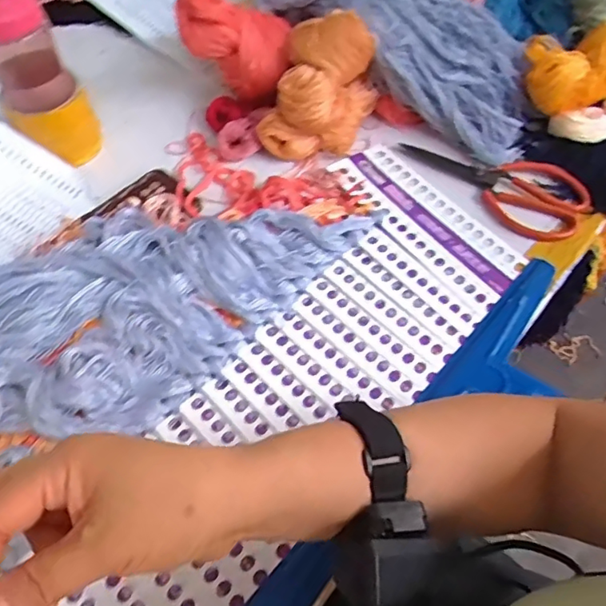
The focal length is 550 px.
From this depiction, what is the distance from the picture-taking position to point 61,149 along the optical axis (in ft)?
1.958

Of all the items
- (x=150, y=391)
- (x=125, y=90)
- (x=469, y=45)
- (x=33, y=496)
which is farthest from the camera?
(x=125, y=90)

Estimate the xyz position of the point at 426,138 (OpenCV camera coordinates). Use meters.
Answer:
(0.142, -0.189, 0.624)

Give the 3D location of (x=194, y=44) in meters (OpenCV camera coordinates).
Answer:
(-0.118, -0.283, 0.596)

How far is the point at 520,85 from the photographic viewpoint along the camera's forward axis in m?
0.618

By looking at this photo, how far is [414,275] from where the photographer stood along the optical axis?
0.535 meters

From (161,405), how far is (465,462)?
253 mm

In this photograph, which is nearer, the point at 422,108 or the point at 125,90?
the point at 422,108

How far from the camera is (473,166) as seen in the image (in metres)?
0.606

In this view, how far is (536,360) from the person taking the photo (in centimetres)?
113.9

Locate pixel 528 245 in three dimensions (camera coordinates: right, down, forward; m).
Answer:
(0.229, -0.058, 0.554)

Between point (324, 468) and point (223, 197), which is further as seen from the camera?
point (223, 197)

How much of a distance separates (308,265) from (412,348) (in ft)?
0.413

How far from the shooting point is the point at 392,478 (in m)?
0.299

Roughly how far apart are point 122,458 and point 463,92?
53.0 centimetres

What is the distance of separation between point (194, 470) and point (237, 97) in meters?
0.496

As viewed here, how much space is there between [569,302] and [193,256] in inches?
28.24

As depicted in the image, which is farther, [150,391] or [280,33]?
[280,33]

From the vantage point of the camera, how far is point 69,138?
592 mm

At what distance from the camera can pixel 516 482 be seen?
1.068 ft

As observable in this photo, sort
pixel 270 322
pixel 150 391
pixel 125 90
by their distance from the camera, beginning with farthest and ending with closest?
pixel 125 90 > pixel 270 322 > pixel 150 391

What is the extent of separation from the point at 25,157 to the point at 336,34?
0.349 metres

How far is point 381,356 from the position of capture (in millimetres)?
493
